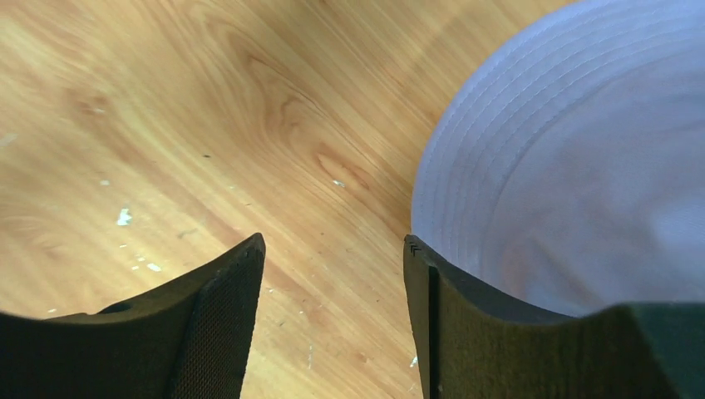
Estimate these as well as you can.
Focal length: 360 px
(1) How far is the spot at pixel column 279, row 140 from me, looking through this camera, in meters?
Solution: 0.267 meters
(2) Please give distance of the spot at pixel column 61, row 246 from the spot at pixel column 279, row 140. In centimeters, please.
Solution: 17.6 centimeters
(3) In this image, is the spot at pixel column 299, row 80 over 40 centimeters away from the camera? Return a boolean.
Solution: false
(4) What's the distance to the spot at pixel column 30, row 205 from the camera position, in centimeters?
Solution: 25.2 centimeters
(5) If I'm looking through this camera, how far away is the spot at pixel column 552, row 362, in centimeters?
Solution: 4.7 centimeters
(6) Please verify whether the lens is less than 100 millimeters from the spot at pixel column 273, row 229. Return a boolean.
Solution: false
